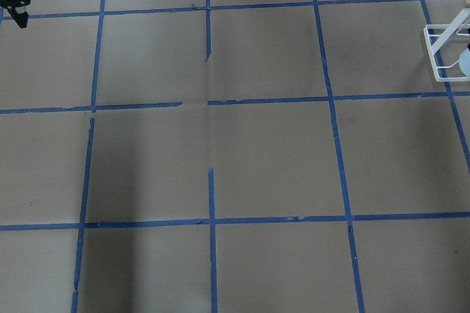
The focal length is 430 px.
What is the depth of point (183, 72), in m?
0.915
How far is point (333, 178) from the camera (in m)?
0.805
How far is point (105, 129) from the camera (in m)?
0.871
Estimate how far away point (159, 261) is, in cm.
76.4
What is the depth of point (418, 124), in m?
0.839
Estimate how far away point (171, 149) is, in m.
0.844
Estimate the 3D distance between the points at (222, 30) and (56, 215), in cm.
51.3
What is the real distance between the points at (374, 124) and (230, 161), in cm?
29.2
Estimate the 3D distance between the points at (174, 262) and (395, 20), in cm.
68.9
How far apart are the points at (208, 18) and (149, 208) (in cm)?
44.1
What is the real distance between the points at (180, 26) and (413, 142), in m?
0.535
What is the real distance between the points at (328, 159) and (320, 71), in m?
0.193
